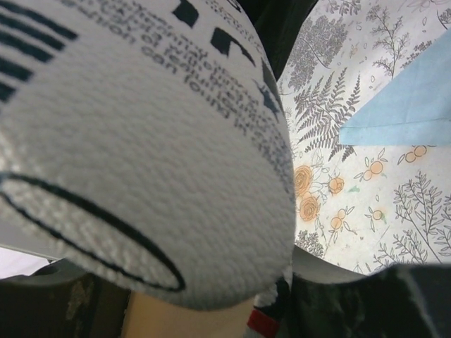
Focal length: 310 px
Q: Give the horizontal offset in the image from the fingertips to the light blue cloth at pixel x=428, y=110. (in mm) A rough figure will do.
A: right: 183 millimeters
Q: How far ahead, along the approach direction, is the light blue cloth from the gripper fingers? (in mm) A rough figure will do.
A: 105 millimeters
